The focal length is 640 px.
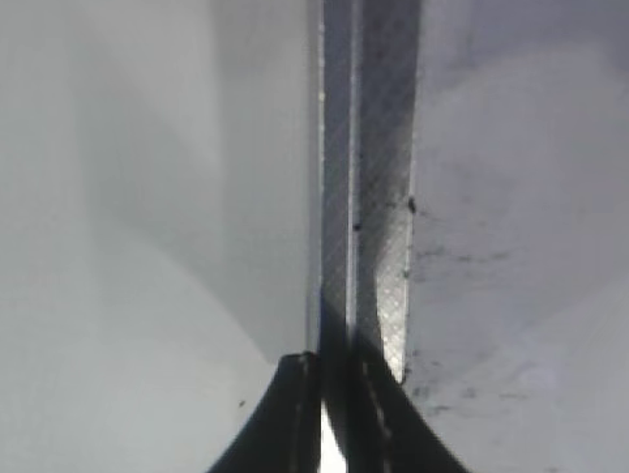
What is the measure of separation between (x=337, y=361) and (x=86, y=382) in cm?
4.9

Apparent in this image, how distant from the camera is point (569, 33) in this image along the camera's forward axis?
0.104 metres

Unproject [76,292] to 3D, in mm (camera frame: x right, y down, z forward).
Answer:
(-44, 10, 121)

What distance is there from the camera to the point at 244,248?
119 millimetres

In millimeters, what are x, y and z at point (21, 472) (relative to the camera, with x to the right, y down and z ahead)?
(-60, 48, 134)

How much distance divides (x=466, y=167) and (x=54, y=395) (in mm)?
91

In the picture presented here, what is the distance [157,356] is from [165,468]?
0.027m

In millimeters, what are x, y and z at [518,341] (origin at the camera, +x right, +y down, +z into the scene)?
(40, 21, 126)

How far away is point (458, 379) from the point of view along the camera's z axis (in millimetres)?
129

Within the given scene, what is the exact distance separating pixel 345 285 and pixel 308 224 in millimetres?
14

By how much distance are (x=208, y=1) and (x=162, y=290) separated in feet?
0.172

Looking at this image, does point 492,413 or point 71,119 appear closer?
point 71,119

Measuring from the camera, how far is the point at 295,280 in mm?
122

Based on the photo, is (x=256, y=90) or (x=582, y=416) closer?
(x=256, y=90)

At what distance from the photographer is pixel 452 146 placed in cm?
11.1

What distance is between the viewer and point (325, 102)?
108 millimetres

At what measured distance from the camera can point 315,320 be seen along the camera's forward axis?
0.125 metres

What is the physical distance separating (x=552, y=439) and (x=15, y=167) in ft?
0.386

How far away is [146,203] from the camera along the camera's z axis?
0.116m

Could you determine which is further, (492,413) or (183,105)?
(492,413)

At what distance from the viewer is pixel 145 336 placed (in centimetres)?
12.5
